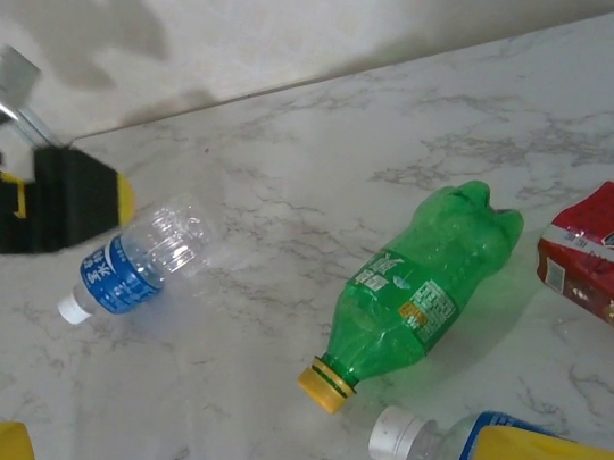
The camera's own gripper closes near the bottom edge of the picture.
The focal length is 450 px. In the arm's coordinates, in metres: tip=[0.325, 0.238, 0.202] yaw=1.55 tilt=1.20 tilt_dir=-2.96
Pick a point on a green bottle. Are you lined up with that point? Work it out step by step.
Green bottle: at (415, 295)
Spot straight below the gripper: below the image
Error right in the image ≈ 0.035 m
Error up in the image ≈ 0.120 m
Image right, in the arm's axes = (cos(yaw), sin(yaw)) = (cos(1.55), sin(1.55)) = (0.021, 1.000)
Image up, in the arm's axes = (-sin(yaw), cos(yaw)) = (-1.000, 0.021)
Move = error right * image right + error up * image up = 0.035 * (0.021, 1.000) + 0.120 * (-1.000, 0.021) = (-0.119, 0.038) m
Goal = tip + move = (0.325, 0.238) + (-0.119, 0.038) = (0.206, 0.276) m
Length of the move = sqrt((-0.119)^2 + 0.038^2) = 0.125 m
Lined up (within 0.02 m)? 0.125 >= 0.02, so no
